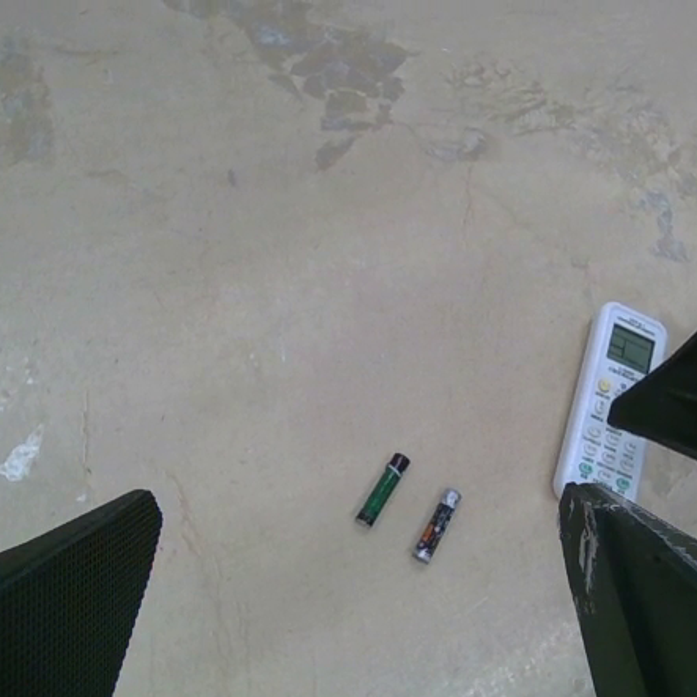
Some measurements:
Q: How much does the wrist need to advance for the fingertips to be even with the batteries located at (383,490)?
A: about 11.9 cm
